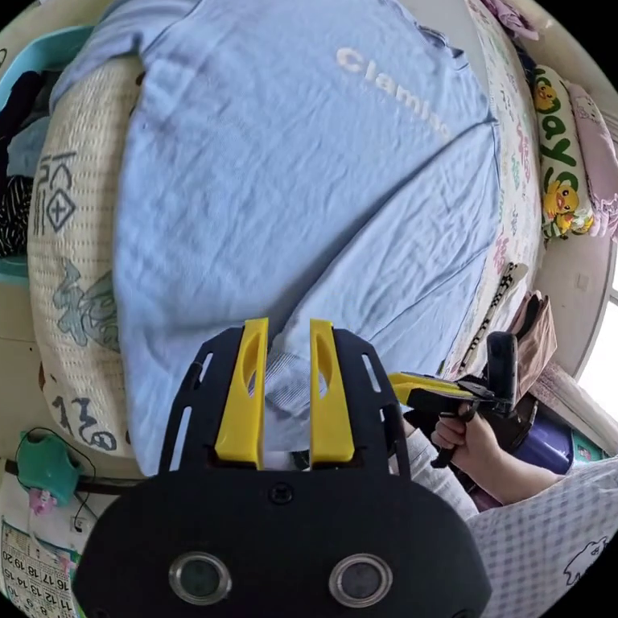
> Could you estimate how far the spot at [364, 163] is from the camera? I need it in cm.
21.5 centimeters from the camera.
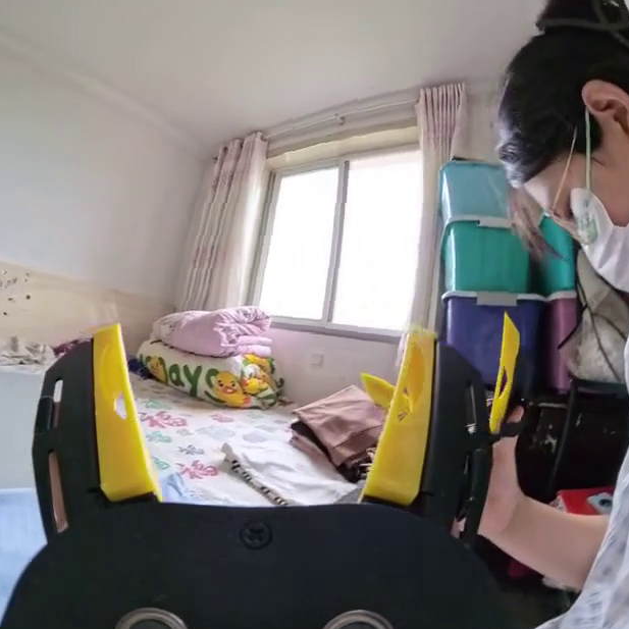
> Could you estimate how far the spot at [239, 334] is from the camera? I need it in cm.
183.5 centimeters from the camera.
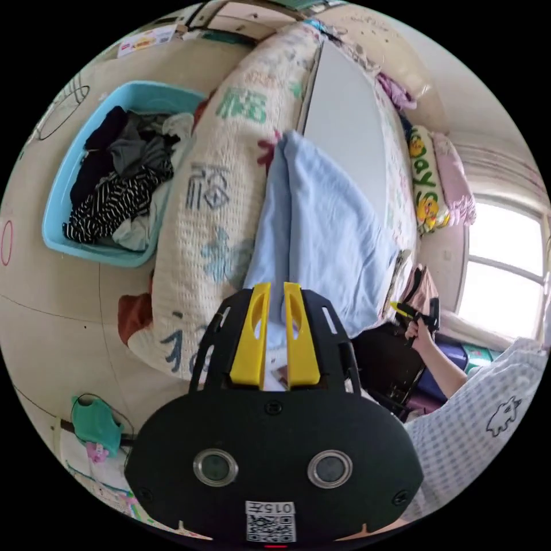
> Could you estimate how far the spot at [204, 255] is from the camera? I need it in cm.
22.9 centimeters from the camera.
